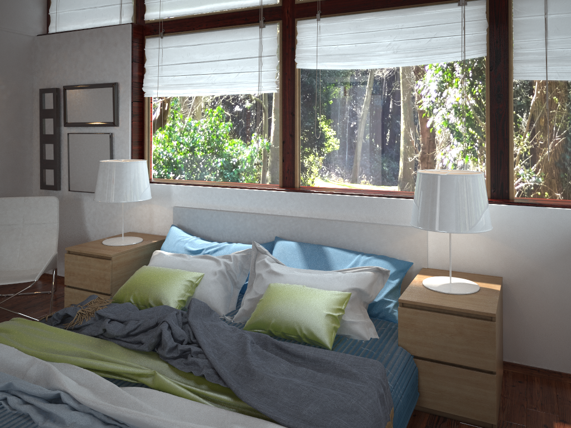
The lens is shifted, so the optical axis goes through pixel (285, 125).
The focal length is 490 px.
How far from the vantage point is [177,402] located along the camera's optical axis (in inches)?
67.5

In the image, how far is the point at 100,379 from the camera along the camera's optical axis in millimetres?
1850

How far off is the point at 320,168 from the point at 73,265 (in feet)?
5.90

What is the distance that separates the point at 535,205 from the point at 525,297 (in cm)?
50

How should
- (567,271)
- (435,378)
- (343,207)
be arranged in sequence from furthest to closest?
(343,207) > (567,271) > (435,378)

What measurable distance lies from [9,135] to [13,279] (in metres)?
1.44

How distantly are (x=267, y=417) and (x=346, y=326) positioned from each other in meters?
0.81

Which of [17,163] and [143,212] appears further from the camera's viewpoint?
[17,163]

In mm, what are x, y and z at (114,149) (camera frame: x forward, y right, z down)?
(3998, -1404, 196)

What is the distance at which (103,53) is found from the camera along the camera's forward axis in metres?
4.07

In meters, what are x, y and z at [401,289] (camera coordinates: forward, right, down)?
(2.90, 0.69, 0.98)

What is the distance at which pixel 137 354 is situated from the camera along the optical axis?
2.04m

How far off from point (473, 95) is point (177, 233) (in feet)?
7.13

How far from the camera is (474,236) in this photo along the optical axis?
108 inches

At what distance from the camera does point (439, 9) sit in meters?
2.96

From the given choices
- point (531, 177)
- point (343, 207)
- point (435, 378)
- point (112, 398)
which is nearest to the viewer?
point (112, 398)

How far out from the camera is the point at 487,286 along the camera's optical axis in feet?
8.21

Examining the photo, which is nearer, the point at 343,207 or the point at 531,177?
the point at 531,177

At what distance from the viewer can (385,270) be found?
8.55ft

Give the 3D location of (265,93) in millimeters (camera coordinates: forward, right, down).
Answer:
(3532, -148, -231)

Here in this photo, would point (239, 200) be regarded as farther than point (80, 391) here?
Yes

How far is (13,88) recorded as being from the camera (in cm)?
428

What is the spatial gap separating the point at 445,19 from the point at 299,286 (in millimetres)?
1780
